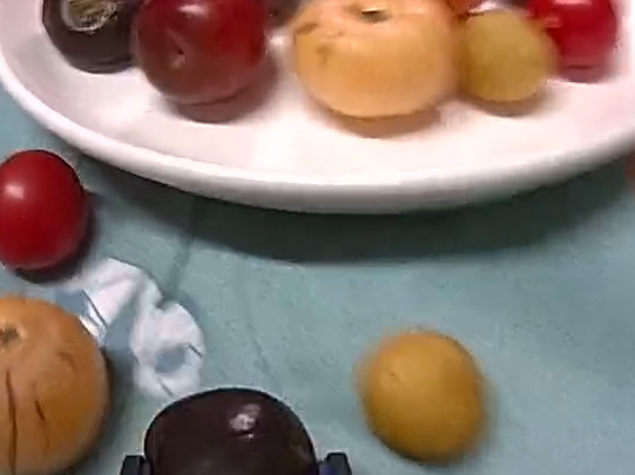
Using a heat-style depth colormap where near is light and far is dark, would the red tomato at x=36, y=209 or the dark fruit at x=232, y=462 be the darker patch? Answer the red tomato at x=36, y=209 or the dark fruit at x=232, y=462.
the red tomato

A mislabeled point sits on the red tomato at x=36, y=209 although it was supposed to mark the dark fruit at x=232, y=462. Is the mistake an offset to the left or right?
left

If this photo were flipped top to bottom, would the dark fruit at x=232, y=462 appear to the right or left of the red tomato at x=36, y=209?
right

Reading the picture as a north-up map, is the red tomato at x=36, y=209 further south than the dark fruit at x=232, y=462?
no

